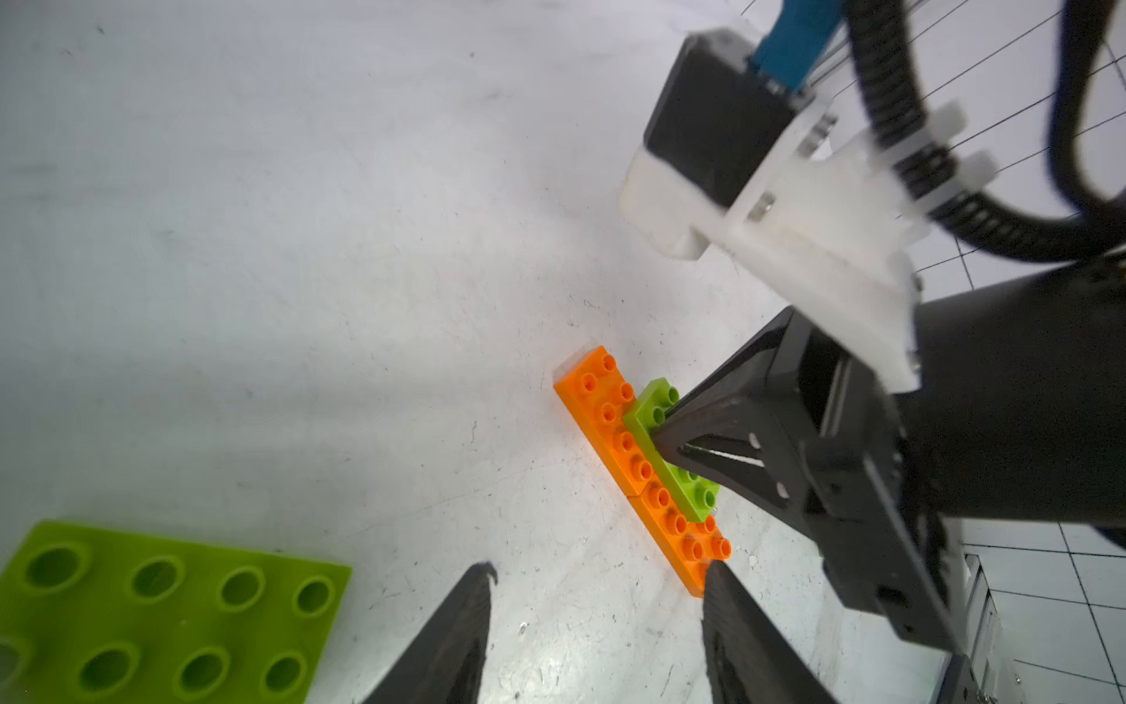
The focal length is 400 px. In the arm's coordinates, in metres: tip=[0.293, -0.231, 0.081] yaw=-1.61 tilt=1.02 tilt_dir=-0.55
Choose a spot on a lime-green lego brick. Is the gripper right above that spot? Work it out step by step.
Lime-green lego brick: pixel (135, 617)
Going straight down, the gripper lands at: (468, 555)
Error right in the picture ≈ -0.080 m
Error up in the picture ≈ -0.007 m
Picture right, in the arm's axes = (cos(yaw), sin(yaw)) = (cos(-1.61), sin(-1.61)) = (-0.039, -0.999)
Picture up, in the arm's axes = (-sin(yaw), cos(yaw)) = (0.999, -0.039)
Move = error right * picture right + error up * picture up = -0.080 * (-0.039, -0.999) + (-0.007) * (0.999, -0.039) = (-0.004, 0.080) m
New position = tip + move = (0.293, -0.231) + (-0.004, 0.080) = (0.289, -0.151) m
Length of the move = sqrt((-0.004)^2 + 0.080^2) = 0.080 m
Lined up (within 0.02 m)? 0.080 >= 0.02, so no
